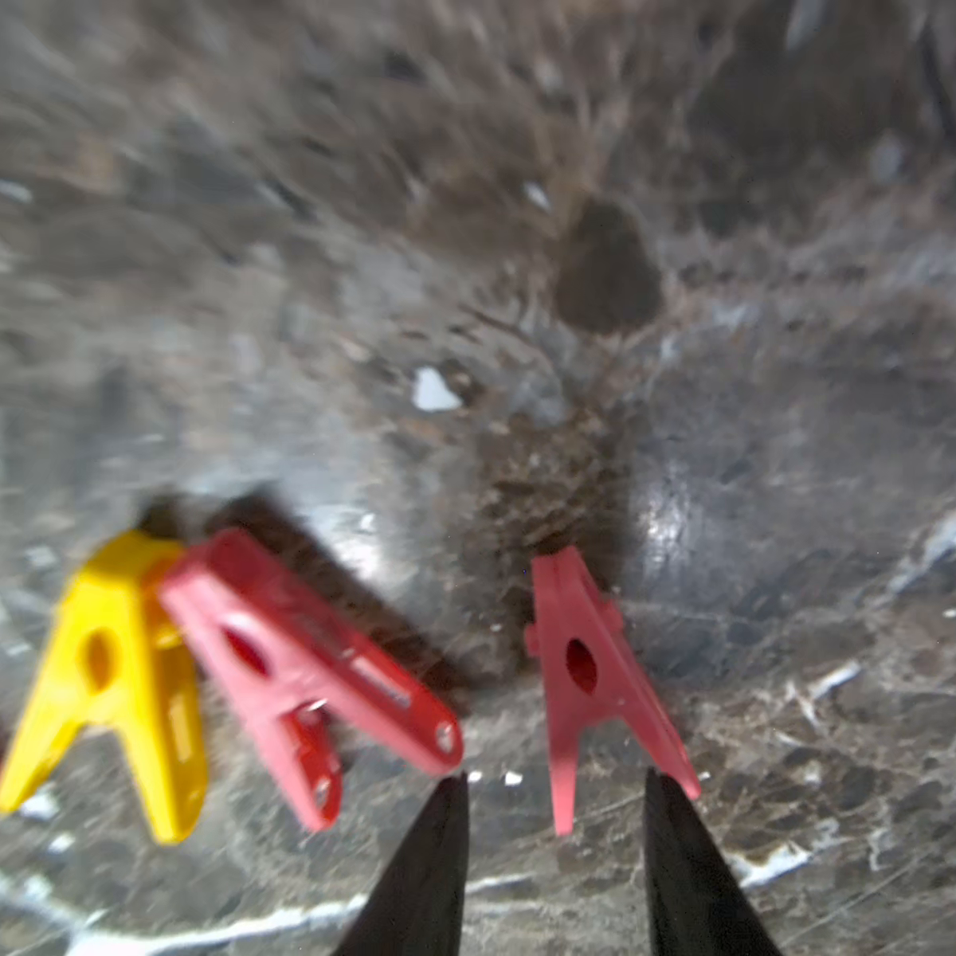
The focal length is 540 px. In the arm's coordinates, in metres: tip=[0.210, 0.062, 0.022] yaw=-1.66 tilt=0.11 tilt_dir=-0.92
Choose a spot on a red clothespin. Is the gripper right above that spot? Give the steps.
Red clothespin: at (581, 662)
Spot straight below the gripper: (552, 777)
Offset right in the picture ≈ 0.005 m
Offset up in the picture ≈ 0.023 m
Picture right, in the arm's axes = (cos(yaw), sin(yaw)) = (cos(-1.66), sin(-1.66)) = (-0.089, -0.996)
Picture up, in the arm's axes = (-sin(yaw), cos(yaw)) = (0.996, -0.089)
Move = offset right × picture right + offset up × picture up = 0.005 × (-0.089, -0.996) + 0.023 × (0.996, -0.089) = (0.022, -0.007) m
Target = tip + move = (0.210, 0.062) + (0.022, -0.007) = (0.232, 0.055) m
Distance to move = √(0.022² + (-0.007)²) = 0.023 m
Lined up (within 0.02 m)? 0.023 ≥ 0.02, so no
